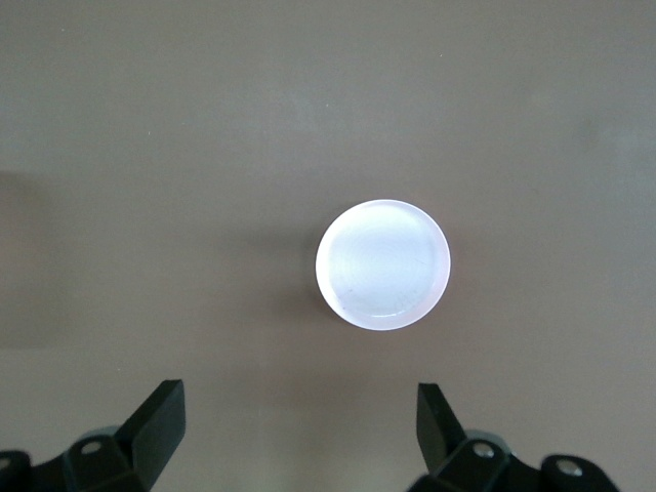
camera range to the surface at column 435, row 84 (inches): 20.5
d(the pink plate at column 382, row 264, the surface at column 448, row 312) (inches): 4.8
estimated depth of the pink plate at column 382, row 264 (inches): 22.1
